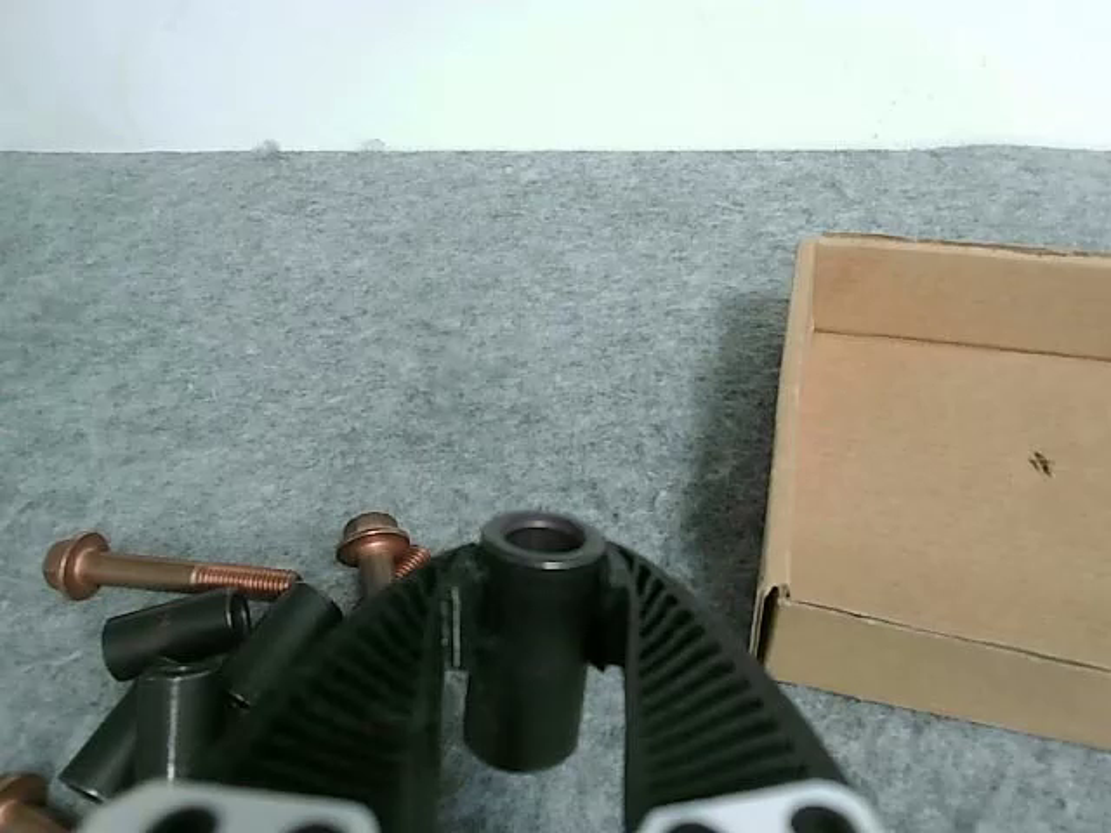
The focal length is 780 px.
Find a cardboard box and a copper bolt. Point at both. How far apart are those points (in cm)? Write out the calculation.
Cardboard box: pixel (934, 577), depth ≈ 21.9 cm
Copper bolt: pixel (78, 564), depth ≈ 23.0 cm
Difference across the image ≈ 24.6 cm
Depth difference = 23.0 − 21.9 = 1.1 cm
Total distance = √(difference across the image² + depth difference²) = √(24.6² + 1.1²) = 24.6 cm
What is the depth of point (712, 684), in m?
0.092
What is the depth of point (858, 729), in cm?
19.1
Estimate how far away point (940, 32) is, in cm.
37.0
